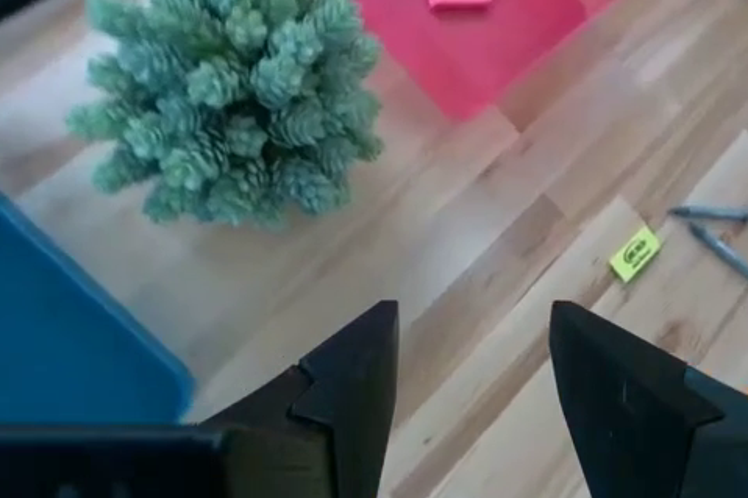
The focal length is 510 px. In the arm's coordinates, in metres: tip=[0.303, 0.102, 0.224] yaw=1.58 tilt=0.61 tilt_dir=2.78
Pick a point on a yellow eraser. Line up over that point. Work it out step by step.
Yellow eraser: at (641, 249)
Spot straight below the gripper: (367, 342)
Error right in the image ~ 0.209 m
Error up in the image ~ 0.070 m
Image right, in the arm's axes = (cos(yaw), sin(yaw)) = (cos(1.58), sin(1.58)) = (-0.009, 1.000)
Image up, in the arm's axes = (-sin(yaw), cos(yaw)) = (-1.000, -0.009)
Move = error right * image right + error up * image up = 0.209 * (-0.009, 1.000) + 0.070 * (-1.000, -0.009) = (-0.072, 0.208) m
Target = tip + move = (0.303, 0.102) + (-0.072, 0.208) = (0.231, 0.310) m
Distance to move = sqrt((-0.072)**2 + 0.208**2) = 0.220 m
Already lined up (within 0.02 m)? 0.220 >= 0.02, so no
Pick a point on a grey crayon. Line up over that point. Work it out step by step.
Grey crayon: at (720, 249)
Spot straight below the gripper: (367, 342)
Error right in the image ~ 0.285 m
Error up in the image ~ 0.074 m
Image right, in the arm's axes = (cos(yaw), sin(yaw)) = (cos(1.58), sin(1.58)) = (-0.009, 1.000)
Image up, in the arm's axes = (-sin(yaw), cos(yaw)) = (-1.000, -0.009)
Move = error right * image right + error up * image up = 0.285 * (-0.009, 1.000) + 0.074 * (-1.000, -0.009) = (-0.077, 0.284) m
Target = tip + move = (0.303, 0.102) + (-0.077, 0.284) = (0.226, 0.386) m
Distance to move = sqrt((-0.077)**2 + 0.284**2) = 0.294 m
Already lined up (within 0.02 m)? 0.294 >= 0.02, so no
